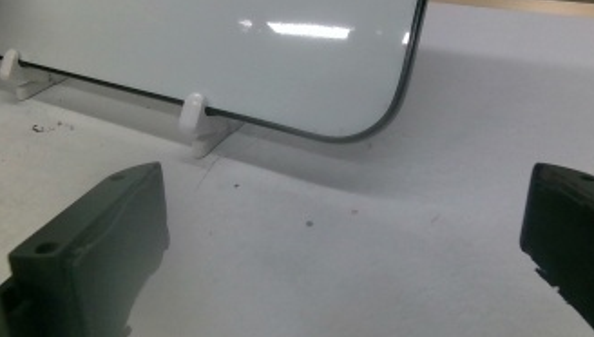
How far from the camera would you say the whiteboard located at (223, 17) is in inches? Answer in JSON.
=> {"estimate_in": 8.2}
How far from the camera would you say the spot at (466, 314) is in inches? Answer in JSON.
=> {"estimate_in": 5.8}
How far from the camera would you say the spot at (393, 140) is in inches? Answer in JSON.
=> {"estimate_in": 8.8}
